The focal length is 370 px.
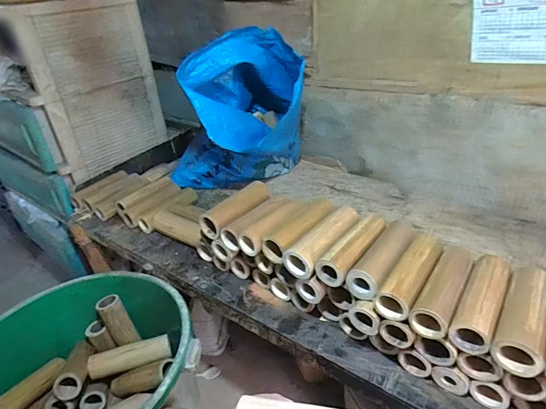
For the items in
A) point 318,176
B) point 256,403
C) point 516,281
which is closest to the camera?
point 256,403

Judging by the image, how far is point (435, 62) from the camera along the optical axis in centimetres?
100.9

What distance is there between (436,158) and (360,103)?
283mm

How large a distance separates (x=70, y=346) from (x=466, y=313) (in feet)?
2.881

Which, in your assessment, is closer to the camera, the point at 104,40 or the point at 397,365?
the point at 397,365

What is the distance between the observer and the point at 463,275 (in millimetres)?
582

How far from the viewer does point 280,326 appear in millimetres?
703

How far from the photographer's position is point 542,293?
534 millimetres

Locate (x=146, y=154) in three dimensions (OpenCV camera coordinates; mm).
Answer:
(-456, -181, 1336)

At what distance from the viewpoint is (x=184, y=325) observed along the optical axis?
742 millimetres

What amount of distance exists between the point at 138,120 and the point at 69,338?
72.5 centimetres

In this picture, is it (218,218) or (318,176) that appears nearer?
(218,218)

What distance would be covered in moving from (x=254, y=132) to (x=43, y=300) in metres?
0.650

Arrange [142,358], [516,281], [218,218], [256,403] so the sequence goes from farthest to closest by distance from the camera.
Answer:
[142,358] → [218,218] → [516,281] → [256,403]

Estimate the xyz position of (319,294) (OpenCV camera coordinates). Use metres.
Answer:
(0.083, 0.158, 0.653)

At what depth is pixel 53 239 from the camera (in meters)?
1.307

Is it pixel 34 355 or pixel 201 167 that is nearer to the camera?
pixel 34 355

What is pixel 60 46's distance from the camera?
1.011 metres

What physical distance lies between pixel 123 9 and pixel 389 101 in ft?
2.790

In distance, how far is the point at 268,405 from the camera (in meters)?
0.284

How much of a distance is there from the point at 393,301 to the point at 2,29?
119.9 centimetres

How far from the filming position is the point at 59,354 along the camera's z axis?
34.95 inches

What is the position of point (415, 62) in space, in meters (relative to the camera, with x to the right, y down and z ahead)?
(0.406, -0.406, 1.059)
